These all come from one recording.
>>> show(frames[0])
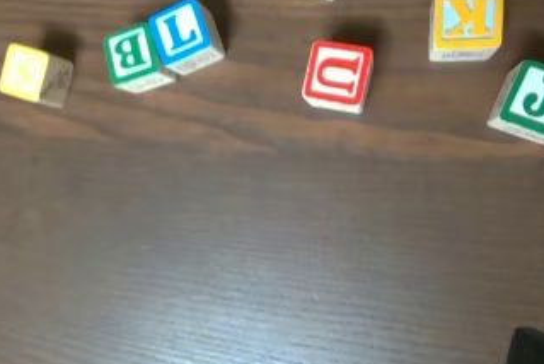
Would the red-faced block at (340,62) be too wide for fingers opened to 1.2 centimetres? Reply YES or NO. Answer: YES.
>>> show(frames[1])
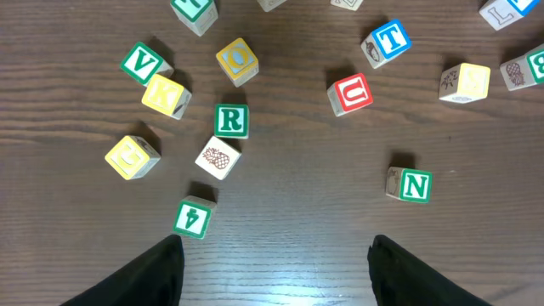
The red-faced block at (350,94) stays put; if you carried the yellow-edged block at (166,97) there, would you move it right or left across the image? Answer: Right.
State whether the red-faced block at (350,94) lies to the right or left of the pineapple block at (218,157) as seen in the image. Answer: Right.
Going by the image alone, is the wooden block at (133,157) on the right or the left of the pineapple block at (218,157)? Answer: Left.
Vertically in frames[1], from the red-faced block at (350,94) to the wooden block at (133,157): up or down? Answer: Down.
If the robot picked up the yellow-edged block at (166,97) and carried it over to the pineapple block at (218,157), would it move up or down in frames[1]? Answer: Down.
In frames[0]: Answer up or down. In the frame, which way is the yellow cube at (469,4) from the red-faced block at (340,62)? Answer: Up.
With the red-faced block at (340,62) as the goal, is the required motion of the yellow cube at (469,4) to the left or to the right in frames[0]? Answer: Left.
